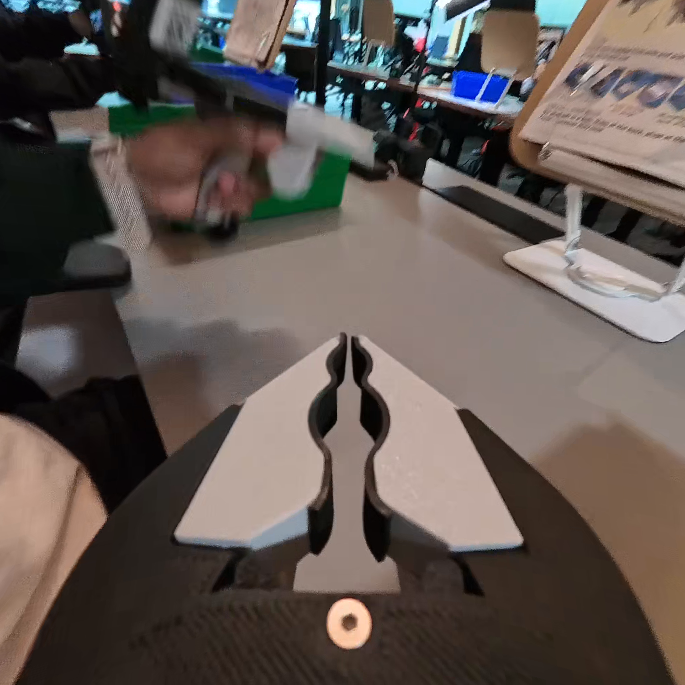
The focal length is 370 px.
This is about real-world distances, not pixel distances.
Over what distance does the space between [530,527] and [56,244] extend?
36.8cm

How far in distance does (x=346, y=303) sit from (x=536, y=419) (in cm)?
21.8

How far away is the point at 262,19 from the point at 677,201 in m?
1.24

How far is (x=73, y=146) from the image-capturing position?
28.8 cm

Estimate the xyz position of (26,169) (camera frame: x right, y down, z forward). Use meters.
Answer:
(-0.227, -0.122, 0.281)

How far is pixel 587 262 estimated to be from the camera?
54.7 centimetres

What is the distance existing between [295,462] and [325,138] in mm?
254

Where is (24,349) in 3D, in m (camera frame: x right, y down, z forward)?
(-0.675, 0.019, 0.804)

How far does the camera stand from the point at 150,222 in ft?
1.67

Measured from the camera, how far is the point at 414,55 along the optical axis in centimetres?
321.4

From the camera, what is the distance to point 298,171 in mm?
287

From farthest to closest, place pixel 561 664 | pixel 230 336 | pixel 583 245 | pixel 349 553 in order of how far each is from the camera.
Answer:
pixel 583 245 > pixel 230 336 > pixel 349 553 > pixel 561 664

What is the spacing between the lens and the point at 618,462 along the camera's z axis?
0.27 meters

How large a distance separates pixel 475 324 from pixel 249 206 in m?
0.25

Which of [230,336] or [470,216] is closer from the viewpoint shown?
[230,336]

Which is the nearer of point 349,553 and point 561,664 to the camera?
point 561,664

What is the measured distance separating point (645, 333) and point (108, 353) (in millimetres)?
986

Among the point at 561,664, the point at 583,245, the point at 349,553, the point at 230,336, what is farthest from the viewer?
the point at 583,245

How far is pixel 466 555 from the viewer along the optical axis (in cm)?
5.9

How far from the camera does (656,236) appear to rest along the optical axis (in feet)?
8.44

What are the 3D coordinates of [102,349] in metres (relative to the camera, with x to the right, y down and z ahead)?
(-0.549, 0.021, 0.859)

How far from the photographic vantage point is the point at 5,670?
168 millimetres

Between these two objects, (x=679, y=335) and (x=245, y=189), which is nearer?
(x=245, y=189)
